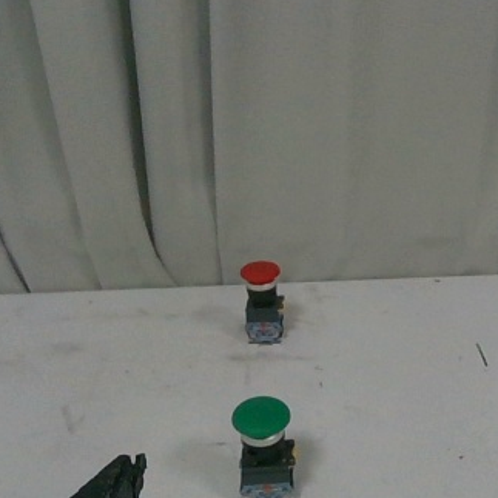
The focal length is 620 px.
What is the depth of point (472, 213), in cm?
66.2
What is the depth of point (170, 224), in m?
0.659
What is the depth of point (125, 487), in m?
0.093
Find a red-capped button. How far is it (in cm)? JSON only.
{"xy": [258, 273], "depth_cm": 58.3}
